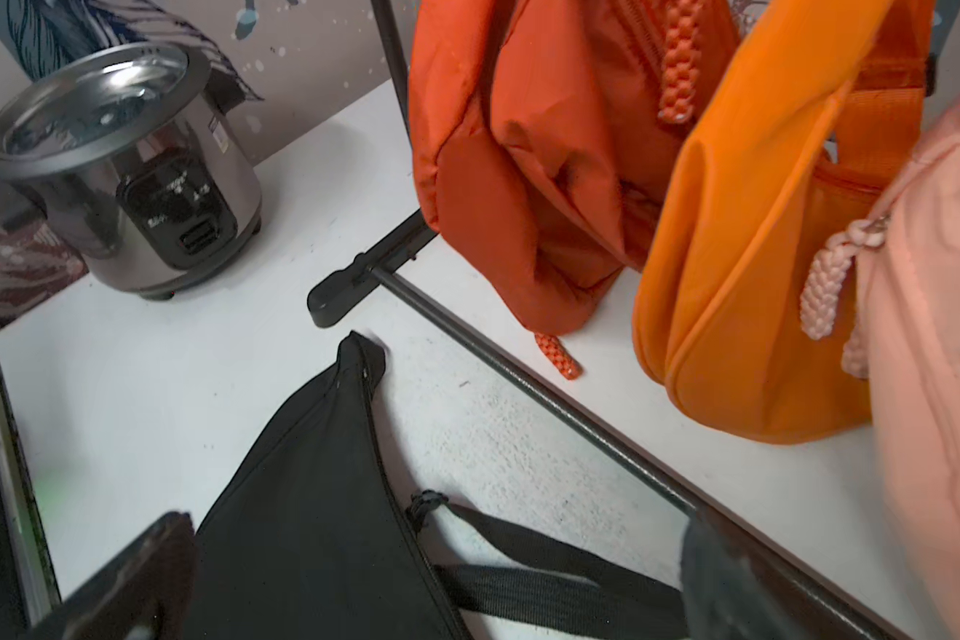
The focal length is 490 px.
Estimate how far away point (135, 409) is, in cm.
42.7
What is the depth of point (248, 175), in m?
0.521
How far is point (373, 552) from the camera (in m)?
0.293
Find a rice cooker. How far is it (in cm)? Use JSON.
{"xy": [128, 178], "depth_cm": 40.5}
